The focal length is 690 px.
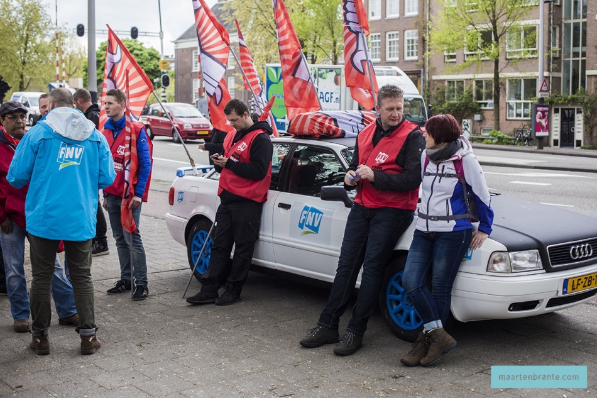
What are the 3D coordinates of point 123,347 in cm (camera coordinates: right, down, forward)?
(-131, 111, 516)

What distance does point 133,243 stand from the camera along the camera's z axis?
6.60m

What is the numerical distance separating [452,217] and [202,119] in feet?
86.6

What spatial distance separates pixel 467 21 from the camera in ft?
119

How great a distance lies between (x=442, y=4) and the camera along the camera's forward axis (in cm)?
3741

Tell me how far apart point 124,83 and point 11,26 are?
132 ft

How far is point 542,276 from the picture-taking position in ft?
15.7

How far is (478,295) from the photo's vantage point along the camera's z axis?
4781 millimetres

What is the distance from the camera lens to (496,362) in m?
4.77

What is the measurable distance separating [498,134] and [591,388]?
33795 mm

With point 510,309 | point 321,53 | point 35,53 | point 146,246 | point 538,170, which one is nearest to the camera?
point 510,309

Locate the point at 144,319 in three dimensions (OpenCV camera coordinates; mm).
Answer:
(-1313, 1027, 5887)

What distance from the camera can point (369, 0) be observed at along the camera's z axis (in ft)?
159

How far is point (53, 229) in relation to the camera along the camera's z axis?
490cm

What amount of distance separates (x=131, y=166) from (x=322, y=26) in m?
34.0

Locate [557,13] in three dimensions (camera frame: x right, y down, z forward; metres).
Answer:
(14.67, -10.51, 39.22)

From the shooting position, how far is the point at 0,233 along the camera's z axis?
218 inches

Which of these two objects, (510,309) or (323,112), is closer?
(510,309)

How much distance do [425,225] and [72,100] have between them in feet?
9.12

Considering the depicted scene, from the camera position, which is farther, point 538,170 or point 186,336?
point 538,170

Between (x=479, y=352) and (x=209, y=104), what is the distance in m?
4.58

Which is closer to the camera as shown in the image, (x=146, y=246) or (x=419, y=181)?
(x=419, y=181)

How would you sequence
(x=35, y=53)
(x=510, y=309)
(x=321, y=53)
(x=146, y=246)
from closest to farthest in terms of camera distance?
(x=510, y=309) → (x=146, y=246) → (x=321, y=53) → (x=35, y=53)
